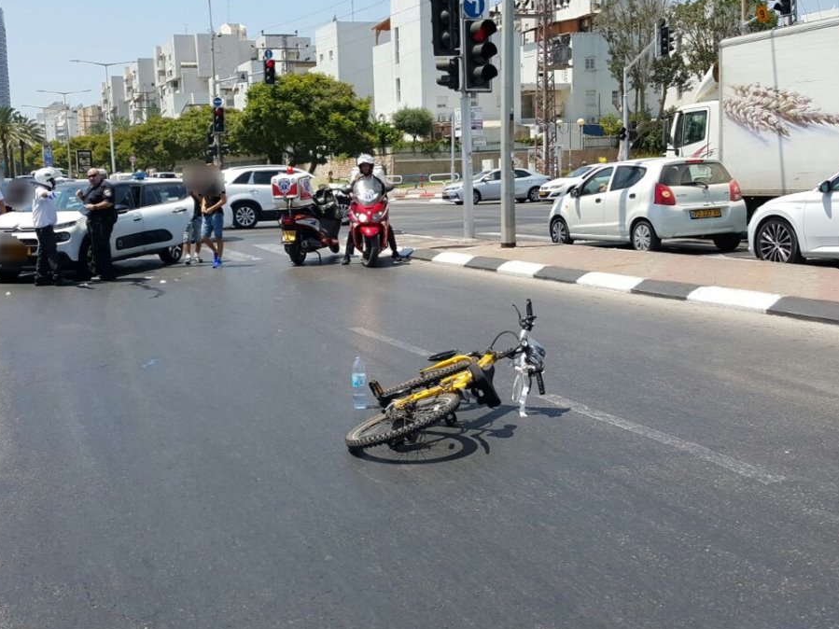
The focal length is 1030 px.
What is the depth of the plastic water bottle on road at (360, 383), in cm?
644.1
